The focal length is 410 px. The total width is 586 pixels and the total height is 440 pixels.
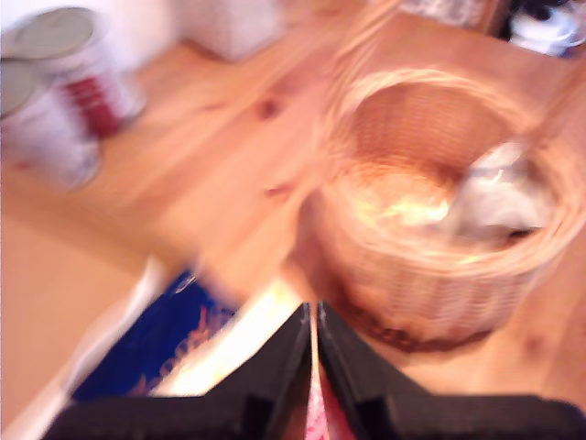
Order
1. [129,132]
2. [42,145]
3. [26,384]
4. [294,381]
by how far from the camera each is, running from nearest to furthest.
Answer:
1. [294,381]
2. [26,384]
3. [42,145]
4. [129,132]

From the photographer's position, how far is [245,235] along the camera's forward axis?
425 mm

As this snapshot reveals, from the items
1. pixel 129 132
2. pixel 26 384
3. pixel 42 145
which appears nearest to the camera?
pixel 26 384

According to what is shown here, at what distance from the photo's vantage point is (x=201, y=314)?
27.6cm

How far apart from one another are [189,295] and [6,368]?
0.522 feet

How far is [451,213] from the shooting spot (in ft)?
1.15

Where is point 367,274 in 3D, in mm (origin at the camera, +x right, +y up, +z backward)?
(49, -36, -299)

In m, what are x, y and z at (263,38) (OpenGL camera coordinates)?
(-0.053, 0.275, -0.613)

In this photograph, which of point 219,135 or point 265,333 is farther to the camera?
point 219,135

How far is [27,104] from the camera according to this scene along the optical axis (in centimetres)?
38.2

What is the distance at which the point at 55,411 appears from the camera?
218mm

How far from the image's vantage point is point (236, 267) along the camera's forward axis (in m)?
0.40

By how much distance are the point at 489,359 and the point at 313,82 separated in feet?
1.32

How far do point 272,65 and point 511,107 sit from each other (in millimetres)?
351

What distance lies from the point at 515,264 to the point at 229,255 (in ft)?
0.84

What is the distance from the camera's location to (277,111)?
1.755 feet

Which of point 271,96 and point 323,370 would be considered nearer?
point 323,370

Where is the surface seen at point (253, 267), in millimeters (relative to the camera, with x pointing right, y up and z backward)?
(-45, -41, -403)

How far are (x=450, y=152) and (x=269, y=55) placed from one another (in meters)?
0.33

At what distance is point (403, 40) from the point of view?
613 mm

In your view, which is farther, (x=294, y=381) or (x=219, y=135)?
(x=219, y=135)

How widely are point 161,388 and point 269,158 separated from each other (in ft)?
0.97

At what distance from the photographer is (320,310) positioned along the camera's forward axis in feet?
0.40
